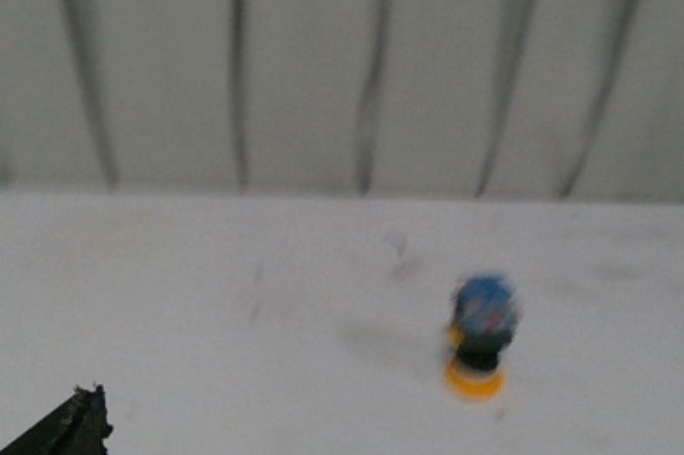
**Question:** so is the yellow button located at x=481, y=336 left of the tool tip or what
Return a boolean.
**Answer:** False

**Question:** Does the TCP fall short of the yellow button located at x=481, y=336 after 100 mm along its heading? Return a boolean.
**Answer:** True

